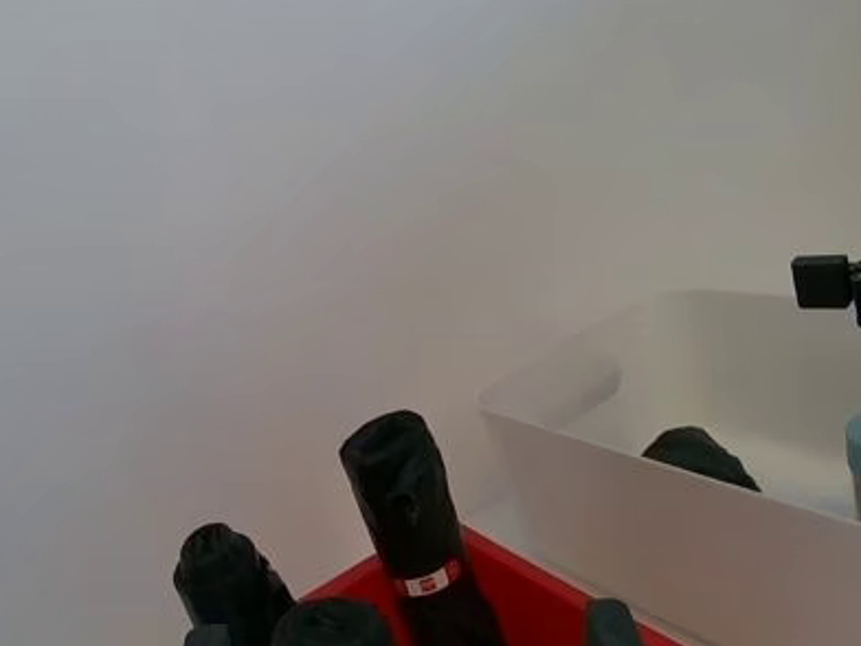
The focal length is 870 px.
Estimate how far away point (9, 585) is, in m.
0.483
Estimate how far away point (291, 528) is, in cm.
56.5
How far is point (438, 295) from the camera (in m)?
0.588
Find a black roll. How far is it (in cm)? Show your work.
Position in the image: (392, 458)
Endpoints: (389, 575), (463, 547)
Size in pixels = √((463 - 389)² + (575 - 547)²) = 79 px
Physical size ≈ 3.8 cm
Distance = focal length · physical size / size in pixels = 870 · 3.8 / 79 = 41.8 cm
